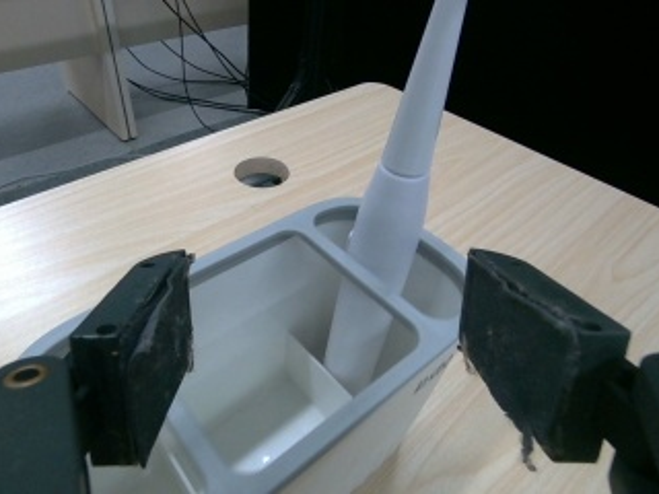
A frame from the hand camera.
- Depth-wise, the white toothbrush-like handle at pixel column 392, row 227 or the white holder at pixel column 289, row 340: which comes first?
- The white toothbrush-like handle.
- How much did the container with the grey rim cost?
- Can't tell from the photo
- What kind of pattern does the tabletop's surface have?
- Light wood grain
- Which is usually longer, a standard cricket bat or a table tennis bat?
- A cricket bat
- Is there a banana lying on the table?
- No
